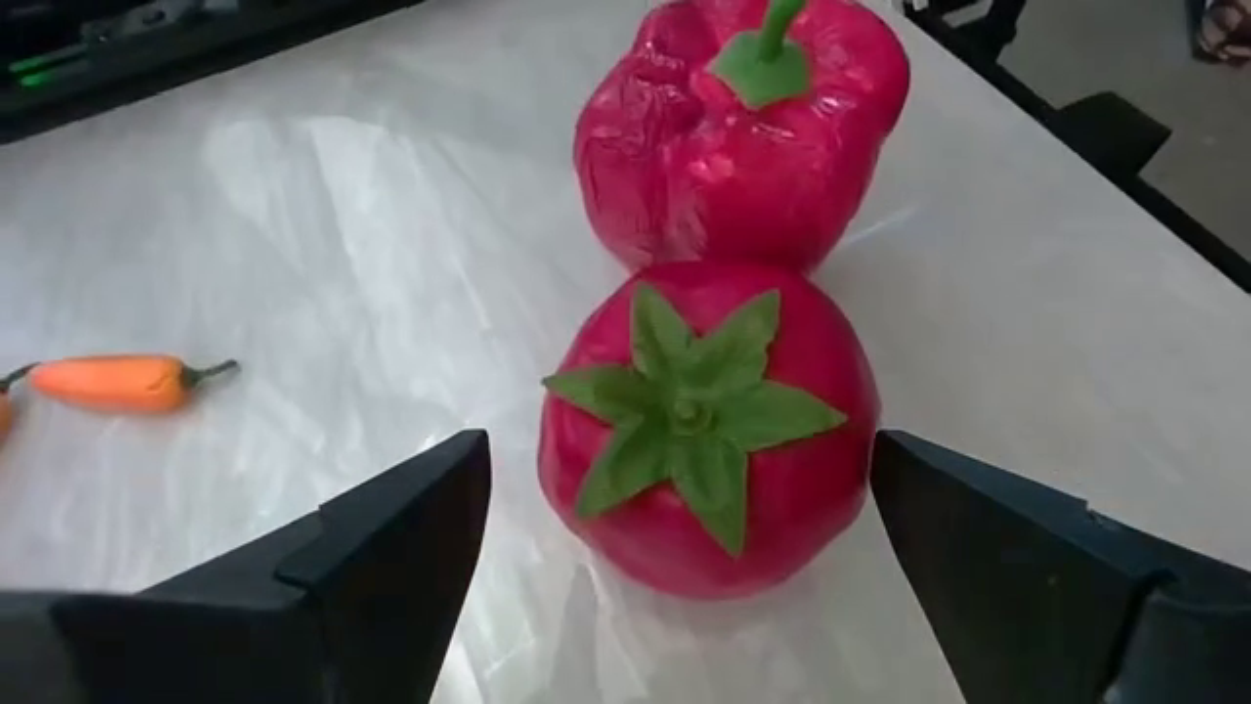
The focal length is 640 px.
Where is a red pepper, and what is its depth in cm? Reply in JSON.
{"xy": [735, 124], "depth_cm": 12.4}
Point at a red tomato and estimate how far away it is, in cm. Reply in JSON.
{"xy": [810, 472], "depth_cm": 10.3}
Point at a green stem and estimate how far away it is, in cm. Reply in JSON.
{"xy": [771, 55], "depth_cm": 12.9}
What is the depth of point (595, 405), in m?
0.108
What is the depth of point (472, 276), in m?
0.198
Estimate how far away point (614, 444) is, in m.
0.105
